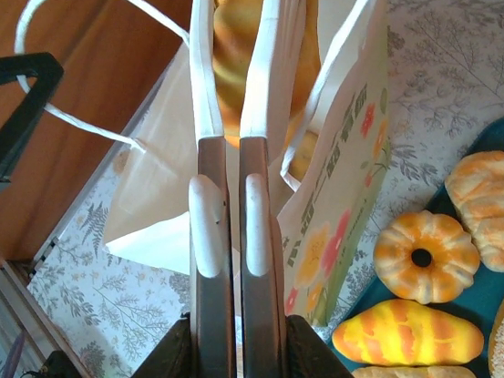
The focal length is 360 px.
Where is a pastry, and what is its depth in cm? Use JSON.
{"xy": [426, 260], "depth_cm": 33.0}
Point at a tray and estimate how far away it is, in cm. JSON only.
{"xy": [476, 305], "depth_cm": 32.9}
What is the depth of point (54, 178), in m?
0.623
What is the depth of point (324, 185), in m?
0.227
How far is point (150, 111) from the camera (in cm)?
21.9
